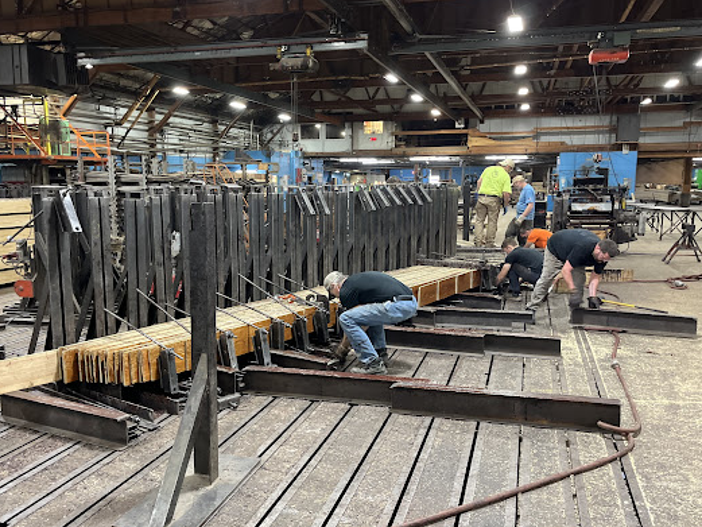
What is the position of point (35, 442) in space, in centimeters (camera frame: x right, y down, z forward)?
(-217, 124, 404)

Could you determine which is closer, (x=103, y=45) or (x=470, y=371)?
(x=470, y=371)

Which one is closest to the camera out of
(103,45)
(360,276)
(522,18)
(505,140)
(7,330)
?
(360,276)

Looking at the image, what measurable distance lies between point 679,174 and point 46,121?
23.3 meters

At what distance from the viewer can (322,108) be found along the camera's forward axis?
72.8 feet

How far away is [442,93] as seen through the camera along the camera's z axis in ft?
77.3

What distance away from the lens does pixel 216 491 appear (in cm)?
335

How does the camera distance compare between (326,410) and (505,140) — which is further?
(505,140)

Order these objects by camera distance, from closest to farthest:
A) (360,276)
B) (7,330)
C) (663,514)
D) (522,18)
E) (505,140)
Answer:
(663,514), (360,276), (7,330), (522,18), (505,140)

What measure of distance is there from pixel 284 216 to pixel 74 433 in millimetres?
3490

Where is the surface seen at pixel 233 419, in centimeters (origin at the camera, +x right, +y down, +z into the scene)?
(-89, 119, 451)

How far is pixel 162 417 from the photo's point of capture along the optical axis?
450cm

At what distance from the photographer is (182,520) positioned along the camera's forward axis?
10.00 ft

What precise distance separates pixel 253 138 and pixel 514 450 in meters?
23.8

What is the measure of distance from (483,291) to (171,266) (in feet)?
17.8

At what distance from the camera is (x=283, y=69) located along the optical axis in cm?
1047

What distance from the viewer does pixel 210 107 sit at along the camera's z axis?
2304 centimetres

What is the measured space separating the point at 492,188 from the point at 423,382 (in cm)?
797

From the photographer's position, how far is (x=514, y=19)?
977 cm

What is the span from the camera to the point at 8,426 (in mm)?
4331

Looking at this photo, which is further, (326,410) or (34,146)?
(34,146)

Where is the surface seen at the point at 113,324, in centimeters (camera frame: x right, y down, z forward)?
(-207, 53, 515)

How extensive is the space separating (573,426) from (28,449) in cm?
379
